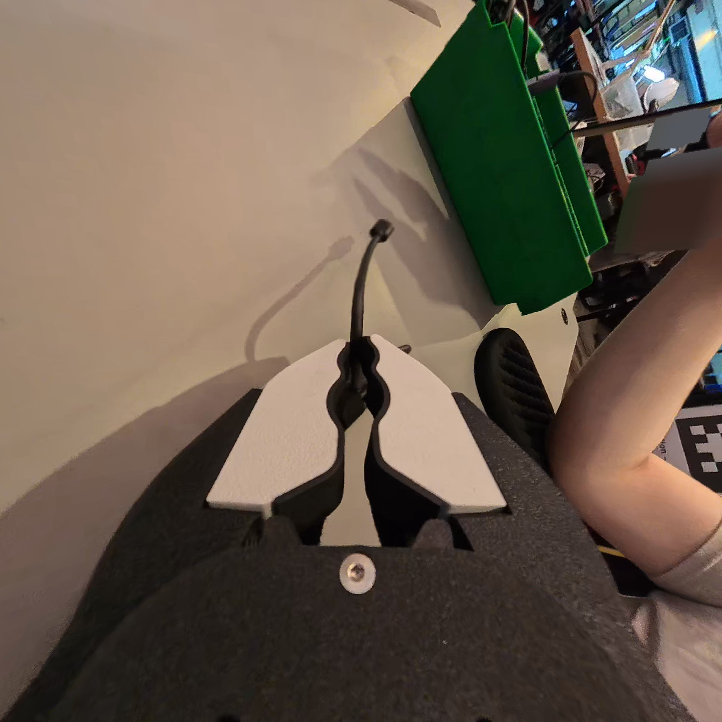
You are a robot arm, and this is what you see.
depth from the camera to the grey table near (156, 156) 14.9 centimeters
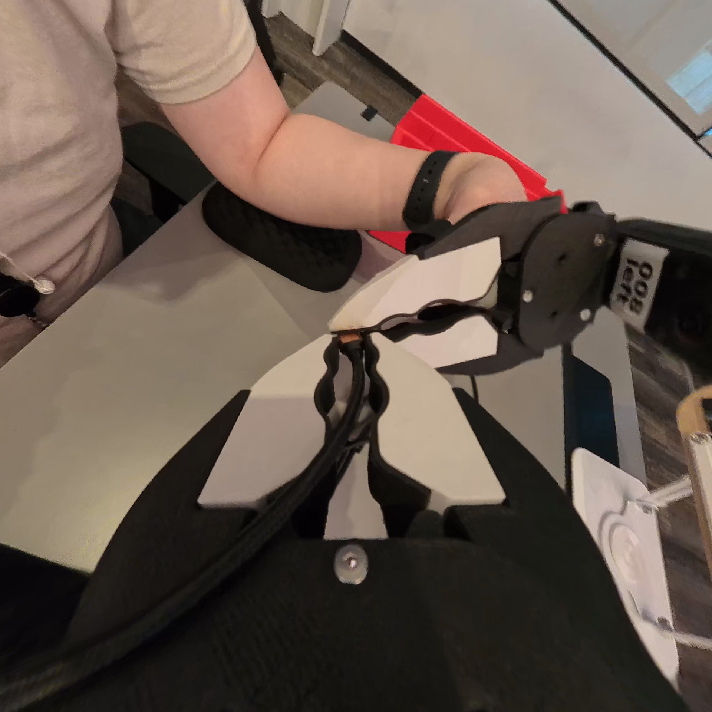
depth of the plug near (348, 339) 14.7 centimeters
